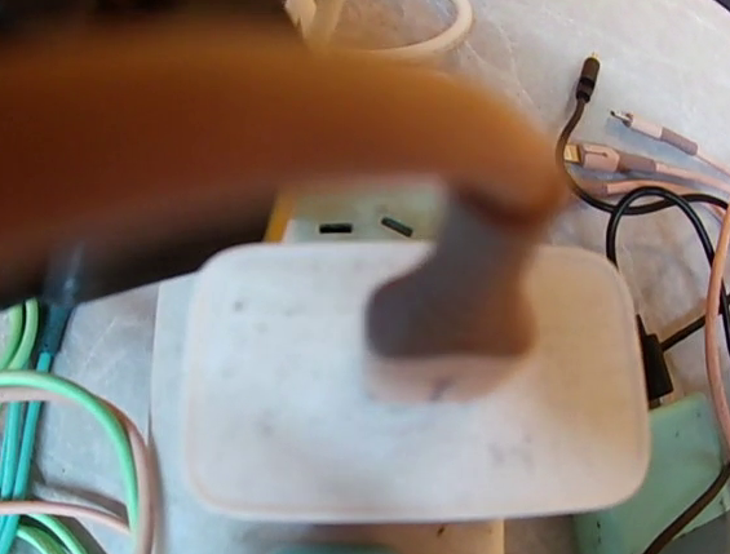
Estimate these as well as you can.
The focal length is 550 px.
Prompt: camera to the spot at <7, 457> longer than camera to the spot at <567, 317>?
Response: Yes

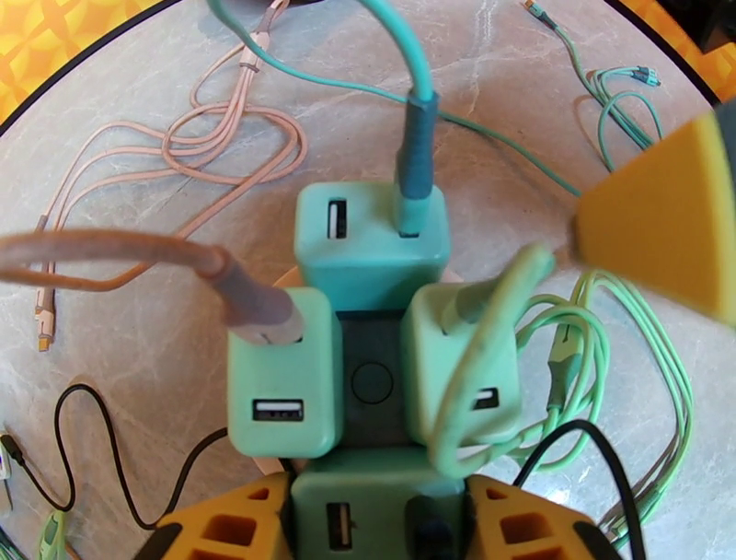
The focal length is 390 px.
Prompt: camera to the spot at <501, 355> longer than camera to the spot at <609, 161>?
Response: No

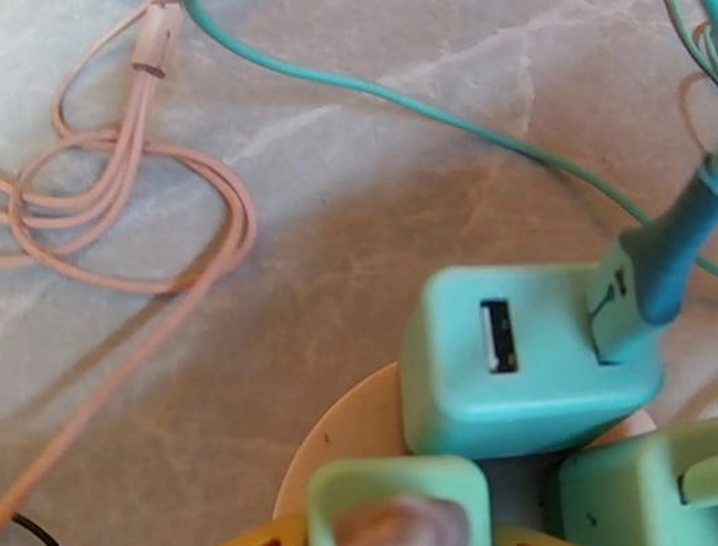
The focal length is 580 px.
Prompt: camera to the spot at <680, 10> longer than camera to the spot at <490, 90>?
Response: Yes

